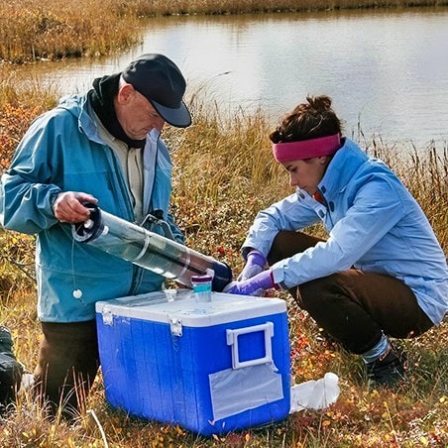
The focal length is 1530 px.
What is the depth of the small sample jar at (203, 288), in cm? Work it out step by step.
Edges: (201, 275), (201, 302)
Physical span ≈ 9.6 cm
Span in the image = 302 − 275 = 27 px
Depth = focal length × physical span ÷ span in the image = 1530 × 9.6 ÷ 27 = 544.0 cm
